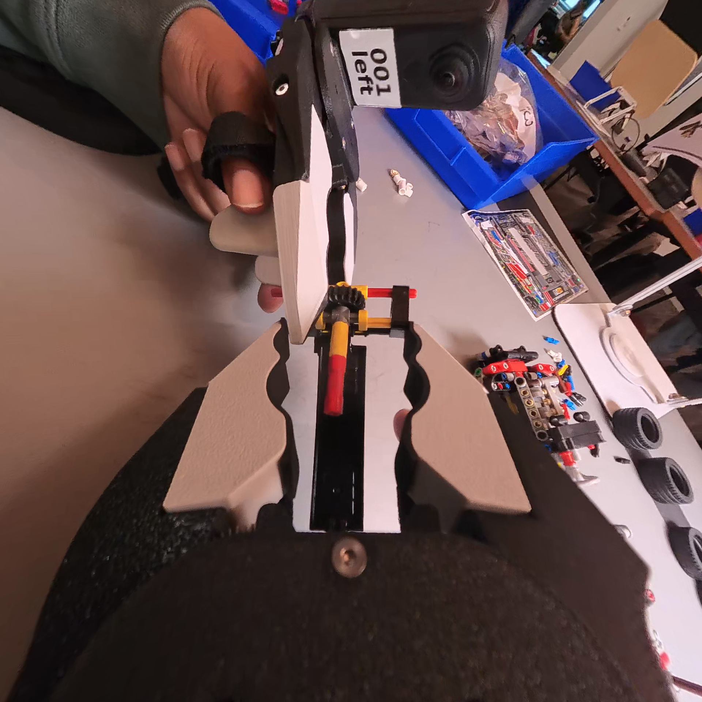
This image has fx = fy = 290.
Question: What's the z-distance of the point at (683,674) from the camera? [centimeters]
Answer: 22.1 centimeters

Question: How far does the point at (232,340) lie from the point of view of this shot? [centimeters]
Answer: 17.7 centimeters

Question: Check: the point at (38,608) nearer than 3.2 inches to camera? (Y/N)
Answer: N

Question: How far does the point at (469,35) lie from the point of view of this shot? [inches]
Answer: 5.2 inches

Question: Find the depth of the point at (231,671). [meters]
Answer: 0.038 meters

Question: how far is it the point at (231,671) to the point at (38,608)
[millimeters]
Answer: 127 millimeters

